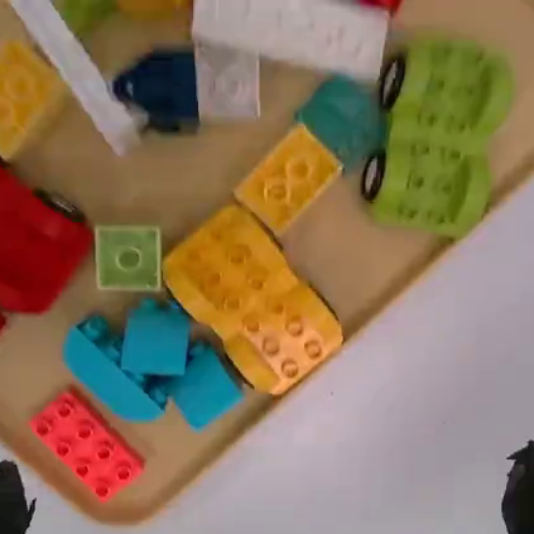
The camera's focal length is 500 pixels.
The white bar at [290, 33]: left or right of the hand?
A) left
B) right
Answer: B
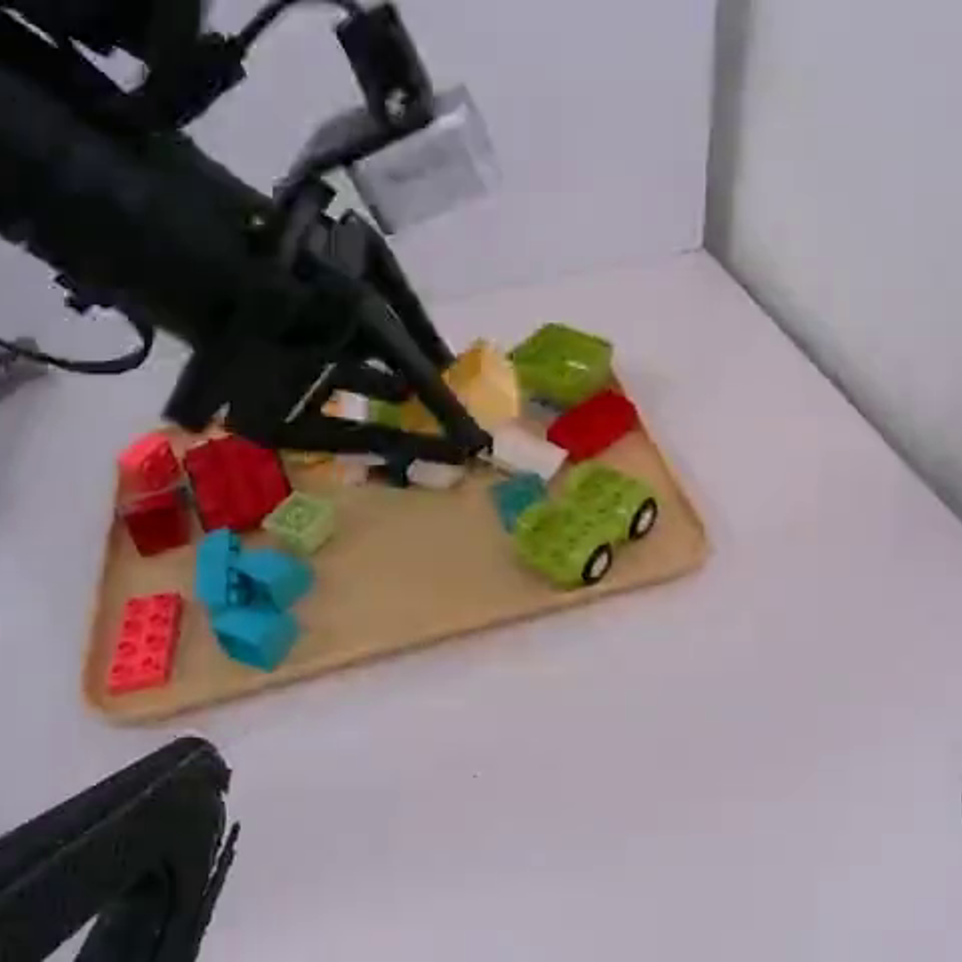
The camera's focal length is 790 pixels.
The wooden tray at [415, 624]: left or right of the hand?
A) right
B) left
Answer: B
